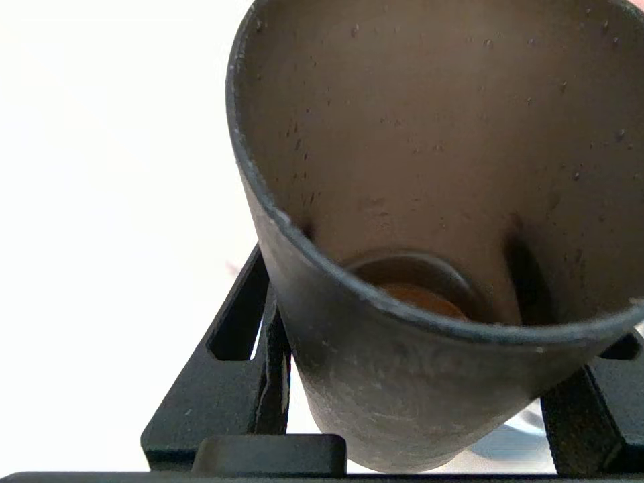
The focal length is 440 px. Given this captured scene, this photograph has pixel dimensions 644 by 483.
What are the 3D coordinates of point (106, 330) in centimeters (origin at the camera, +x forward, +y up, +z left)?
(28.6, -5.6, 13.3)

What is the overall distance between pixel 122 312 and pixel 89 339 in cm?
2.4

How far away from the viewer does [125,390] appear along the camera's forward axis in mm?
263

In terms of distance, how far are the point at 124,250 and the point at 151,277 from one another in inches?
1.26

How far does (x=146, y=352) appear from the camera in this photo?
0.279 meters

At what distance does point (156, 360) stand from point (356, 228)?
0.210m

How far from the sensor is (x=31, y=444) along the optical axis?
0.241 metres

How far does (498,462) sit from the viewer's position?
0.255m

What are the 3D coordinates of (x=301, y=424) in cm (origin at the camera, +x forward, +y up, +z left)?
(27.0, -11.3, 1.2)

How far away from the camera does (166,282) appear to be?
1.025 ft

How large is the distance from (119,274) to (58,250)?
47 millimetres

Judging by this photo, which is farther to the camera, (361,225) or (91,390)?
(91,390)

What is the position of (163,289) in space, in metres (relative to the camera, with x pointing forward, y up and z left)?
(0.309, -0.033, 0.107)

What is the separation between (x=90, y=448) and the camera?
242 mm

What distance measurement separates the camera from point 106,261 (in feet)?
1.046

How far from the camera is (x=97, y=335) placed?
283 millimetres

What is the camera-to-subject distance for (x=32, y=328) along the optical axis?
282 mm

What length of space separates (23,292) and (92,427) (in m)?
0.106

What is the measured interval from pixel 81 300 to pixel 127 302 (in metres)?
0.027
